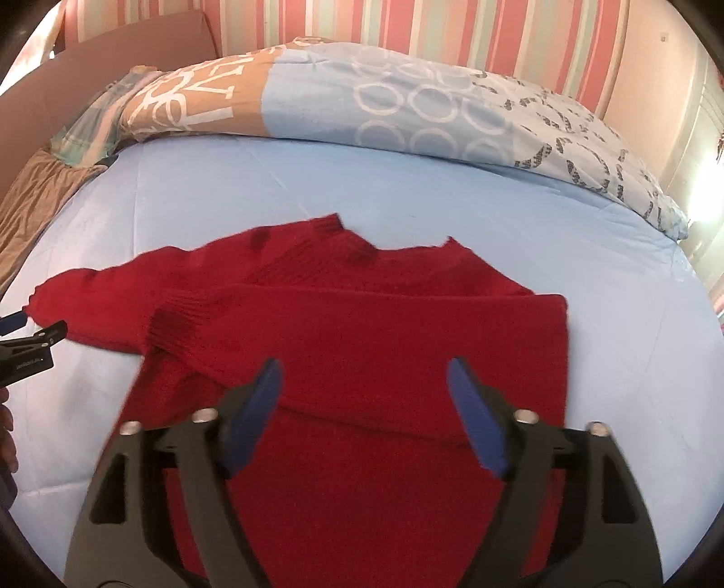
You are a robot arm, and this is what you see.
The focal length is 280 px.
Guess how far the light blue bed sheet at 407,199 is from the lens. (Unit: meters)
roughly 0.376 m
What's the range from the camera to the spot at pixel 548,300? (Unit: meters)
roughly 0.229 m
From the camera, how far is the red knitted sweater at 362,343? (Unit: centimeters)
roughly 21.9 cm
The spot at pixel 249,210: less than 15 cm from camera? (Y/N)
N
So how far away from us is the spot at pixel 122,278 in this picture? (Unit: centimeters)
roughly 25.6 cm
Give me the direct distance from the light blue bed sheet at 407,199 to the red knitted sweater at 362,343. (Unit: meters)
roughly 0.239 m
